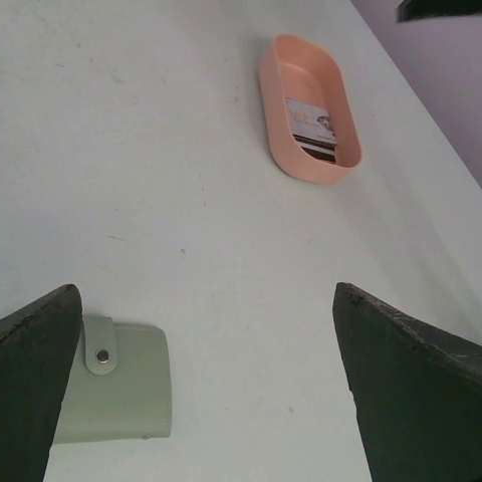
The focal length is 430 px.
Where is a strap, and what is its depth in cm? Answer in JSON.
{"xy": [100, 336], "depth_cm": 30.4}
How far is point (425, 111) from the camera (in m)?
0.685
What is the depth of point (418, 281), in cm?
50.1
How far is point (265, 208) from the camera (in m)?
0.444
